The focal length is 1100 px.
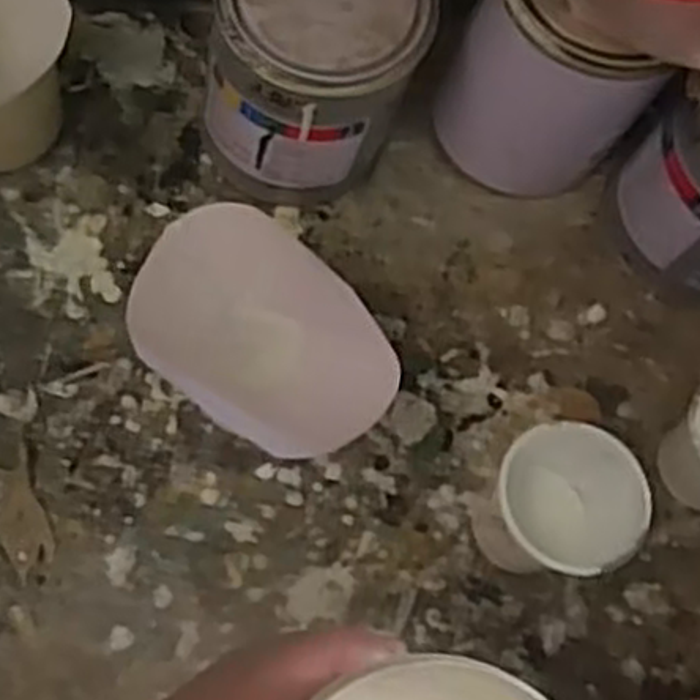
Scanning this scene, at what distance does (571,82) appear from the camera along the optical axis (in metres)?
0.58

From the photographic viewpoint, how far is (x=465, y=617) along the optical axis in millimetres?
588

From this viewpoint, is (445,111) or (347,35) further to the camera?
(445,111)

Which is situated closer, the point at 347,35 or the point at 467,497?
the point at 347,35

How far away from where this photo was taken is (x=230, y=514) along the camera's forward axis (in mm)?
582

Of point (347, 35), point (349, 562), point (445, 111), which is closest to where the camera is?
point (347, 35)

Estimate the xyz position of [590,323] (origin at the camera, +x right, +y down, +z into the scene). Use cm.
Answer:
(13.2, -1.6, 64.6)

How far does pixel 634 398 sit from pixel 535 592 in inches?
4.78

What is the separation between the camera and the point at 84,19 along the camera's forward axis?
64.3 centimetres

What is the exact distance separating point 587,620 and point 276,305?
244 millimetres

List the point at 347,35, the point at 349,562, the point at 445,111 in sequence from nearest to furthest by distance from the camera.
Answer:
the point at 347,35 < the point at 349,562 < the point at 445,111

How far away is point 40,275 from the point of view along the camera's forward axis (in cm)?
60.2

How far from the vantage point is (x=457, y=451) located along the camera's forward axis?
2.005 feet

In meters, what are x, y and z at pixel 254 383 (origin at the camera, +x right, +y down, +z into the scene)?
(-0.042, 0.015, 0.485)

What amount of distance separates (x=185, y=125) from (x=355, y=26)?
0.500ft

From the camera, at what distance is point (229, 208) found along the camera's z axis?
494mm

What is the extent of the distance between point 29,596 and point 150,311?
173 mm

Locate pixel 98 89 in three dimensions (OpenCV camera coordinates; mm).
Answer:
(-149, -156, 636)

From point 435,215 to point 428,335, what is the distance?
0.07 m

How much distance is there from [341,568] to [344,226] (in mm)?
191

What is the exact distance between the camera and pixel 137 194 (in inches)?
24.56

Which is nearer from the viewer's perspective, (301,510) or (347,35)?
(347,35)

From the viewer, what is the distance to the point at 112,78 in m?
0.64
